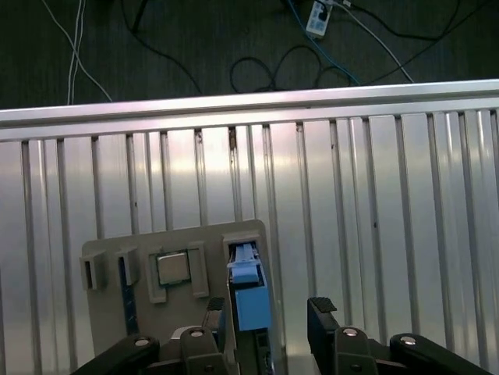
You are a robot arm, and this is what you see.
From the camera's view, to catch the small square metallic chip at x=173, y=268 before it topples sideways into the disk, put the support on its left or right side?
Answer:
right
If this picture were rotated 180 degrees, would the disk end up to the left or right of the small square metallic chip at x=173, y=268?
Answer:
left
If this scene were split into depth-ordered layers for compositing, would the layer for the disk sit below the layer for the small square metallic chip at x=173, y=268?
Answer:
no
